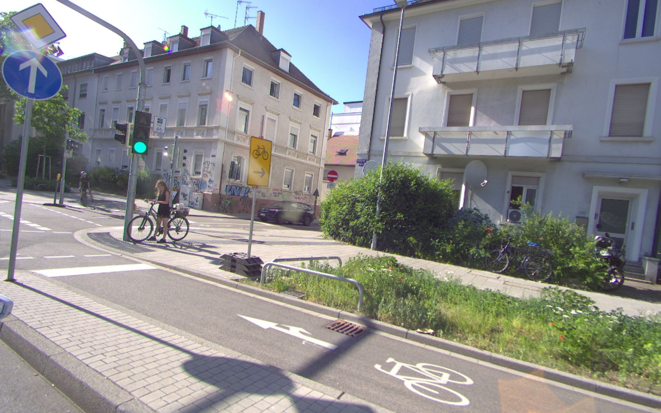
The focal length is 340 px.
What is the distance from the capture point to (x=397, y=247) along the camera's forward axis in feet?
39.7

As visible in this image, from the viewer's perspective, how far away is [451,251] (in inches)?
431

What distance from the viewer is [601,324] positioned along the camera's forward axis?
508cm

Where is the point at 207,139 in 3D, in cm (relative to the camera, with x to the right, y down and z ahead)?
(-917, -538, 2507)

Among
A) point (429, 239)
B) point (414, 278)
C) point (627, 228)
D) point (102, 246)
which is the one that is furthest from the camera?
point (627, 228)

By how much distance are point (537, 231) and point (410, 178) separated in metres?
4.29

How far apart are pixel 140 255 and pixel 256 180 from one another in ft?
11.6

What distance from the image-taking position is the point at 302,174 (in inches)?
1278

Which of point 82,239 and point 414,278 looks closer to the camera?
point 414,278

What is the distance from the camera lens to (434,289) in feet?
20.9

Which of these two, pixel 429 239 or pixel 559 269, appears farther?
pixel 429 239

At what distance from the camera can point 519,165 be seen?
1454 cm

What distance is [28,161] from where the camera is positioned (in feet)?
100

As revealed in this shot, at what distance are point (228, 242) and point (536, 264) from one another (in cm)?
949

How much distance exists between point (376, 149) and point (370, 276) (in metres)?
12.8

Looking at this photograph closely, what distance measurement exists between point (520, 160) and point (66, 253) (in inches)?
622

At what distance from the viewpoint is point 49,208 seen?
1522 centimetres

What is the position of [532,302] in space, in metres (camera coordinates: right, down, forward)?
(3.97, 1.65, 6.74)

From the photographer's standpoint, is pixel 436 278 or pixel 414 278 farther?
pixel 436 278

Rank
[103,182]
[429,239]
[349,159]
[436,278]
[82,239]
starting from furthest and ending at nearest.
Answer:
[349,159] > [103,182] > [429,239] > [82,239] > [436,278]

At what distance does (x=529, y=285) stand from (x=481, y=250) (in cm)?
192

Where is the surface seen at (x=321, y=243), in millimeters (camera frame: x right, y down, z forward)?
(-406, 1033, 13251)

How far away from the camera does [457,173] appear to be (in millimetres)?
16017
